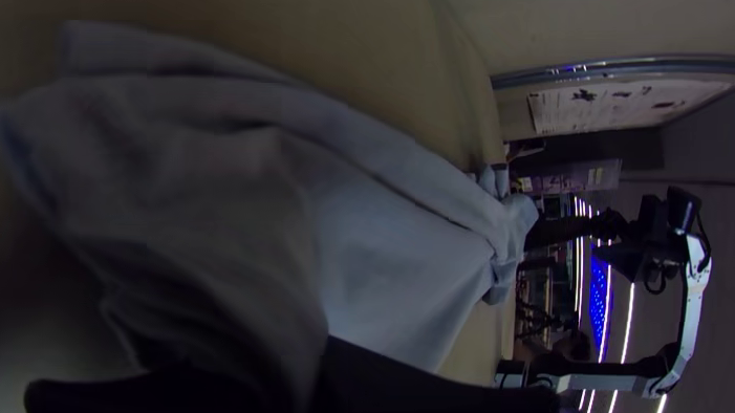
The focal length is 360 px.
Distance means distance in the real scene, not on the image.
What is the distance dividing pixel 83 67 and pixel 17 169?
1.27 inches

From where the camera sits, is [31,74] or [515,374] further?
[515,374]

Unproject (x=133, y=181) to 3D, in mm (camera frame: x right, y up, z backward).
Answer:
(-54, 7, -72)

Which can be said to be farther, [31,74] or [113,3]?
[113,3]

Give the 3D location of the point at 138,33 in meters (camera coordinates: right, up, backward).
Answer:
(-0.063, 0.053, -0.081)

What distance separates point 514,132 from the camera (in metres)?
1.954

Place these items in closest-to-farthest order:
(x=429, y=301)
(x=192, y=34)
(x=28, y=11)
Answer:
(x=28, y=11)
(x=192, y=34)
(x=429, y=301)

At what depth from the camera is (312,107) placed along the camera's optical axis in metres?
0.136

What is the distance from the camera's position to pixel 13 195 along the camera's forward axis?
5.3 cm

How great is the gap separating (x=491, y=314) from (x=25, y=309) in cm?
58.7

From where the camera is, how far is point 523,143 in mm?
3417

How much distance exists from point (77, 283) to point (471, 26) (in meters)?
0.741

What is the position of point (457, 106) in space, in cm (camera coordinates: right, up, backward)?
(12.0, 12.9, -44.9)

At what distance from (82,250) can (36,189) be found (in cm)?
1.9

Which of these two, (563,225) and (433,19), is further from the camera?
(563,225)

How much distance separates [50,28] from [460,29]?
2.265 feet

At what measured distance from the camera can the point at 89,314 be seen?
0.066 m

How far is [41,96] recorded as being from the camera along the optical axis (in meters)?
0.057

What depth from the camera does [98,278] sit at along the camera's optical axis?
69 millimetres

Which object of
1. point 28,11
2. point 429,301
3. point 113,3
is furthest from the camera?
point 429,301

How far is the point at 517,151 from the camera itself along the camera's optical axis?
344.7cm

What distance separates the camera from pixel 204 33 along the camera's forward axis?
4.46 inches
